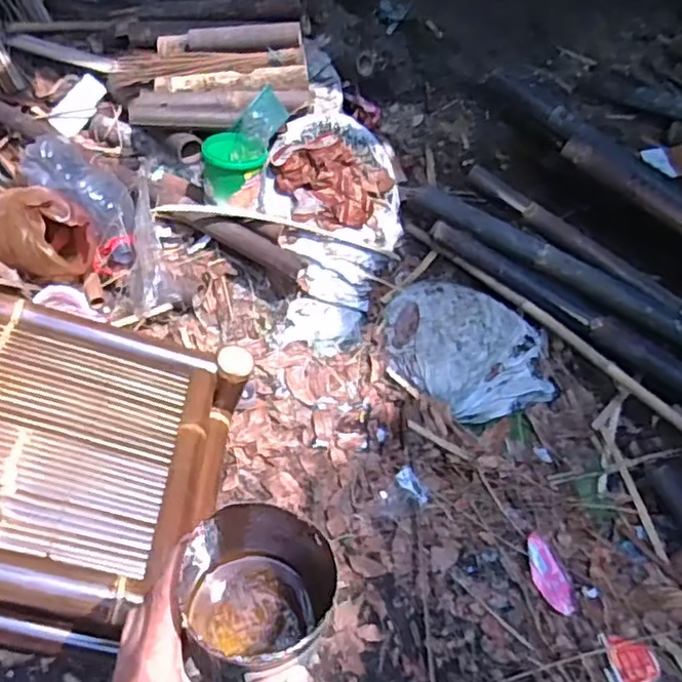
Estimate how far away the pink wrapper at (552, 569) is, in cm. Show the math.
Edges: (527, 536), (572, 614)
Real size ≈ 22.4 cm
Size in pixels = √((572 − 527)² + (614 − 536)²) = 90 px
Focal length ≈ 680 px
Distance from the camera = focal length × real size / size in pixels = 680 × 22.4 / 90 = 169.2 cm
